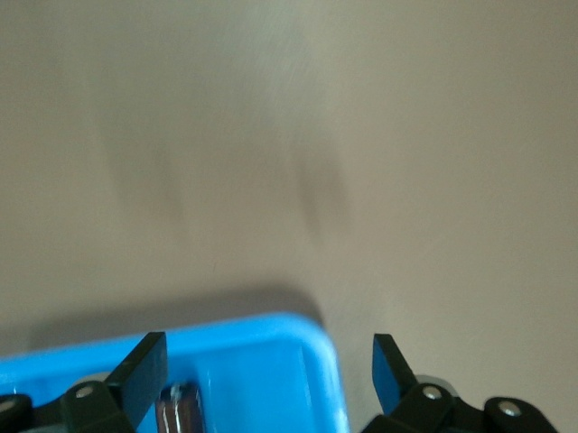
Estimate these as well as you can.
up/down move to align with the brown electrolytic capacitor (tool frame) - down by 69 mm
jaw tips to the brown electrolytic capacitor forward along the gripper's axis - 53 mm
L/R offset from the gripper to the brown electrolytic capacitor - left by 62 mm
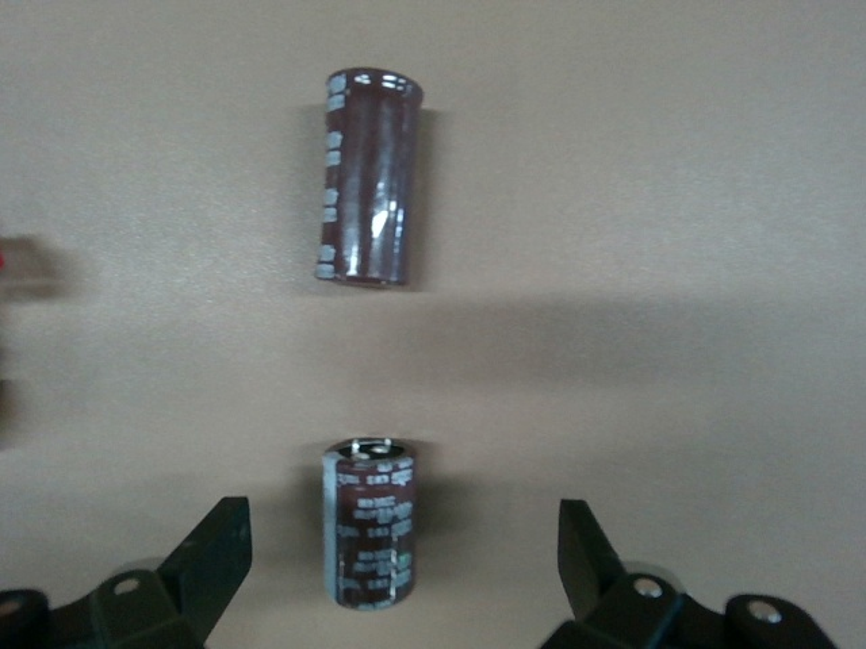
up/down move to align with the dark brown electrolytic capacitor @ (374, 104) (tool frame) - up by 127 mm
L/R offset from the gripper to the dark brown electrolytic capacitor @ (374, 104) - left by 8 mm
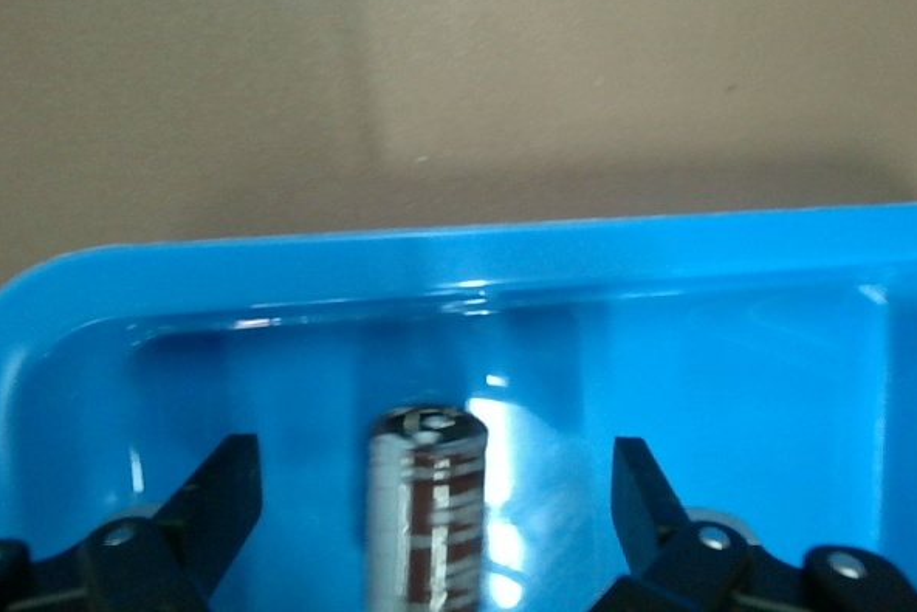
up/down move to align with the capacitor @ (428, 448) (tool frame) - up by 20 mm
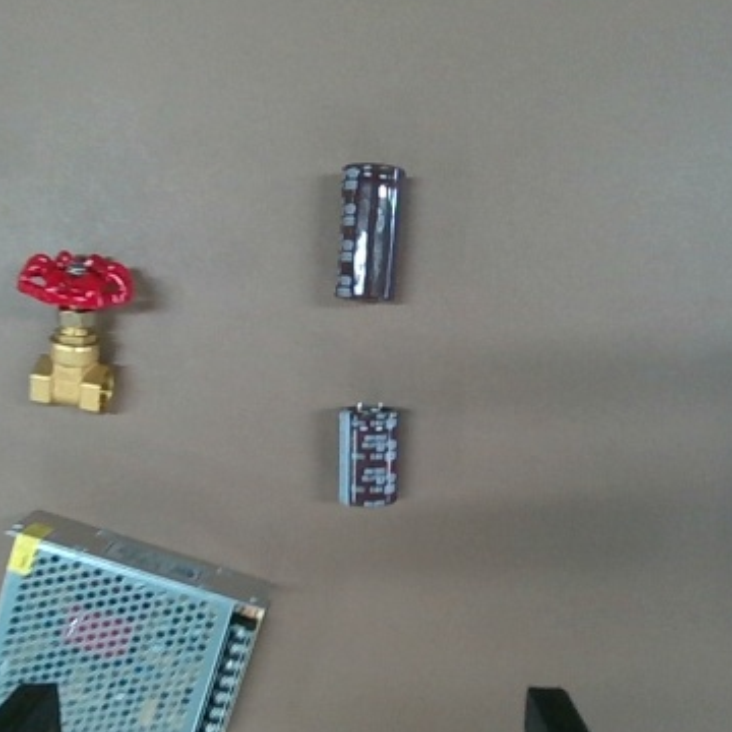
up/down move to align with the electrolytic capacitor @ (369, 190) (tool frame) - up by 154 mm
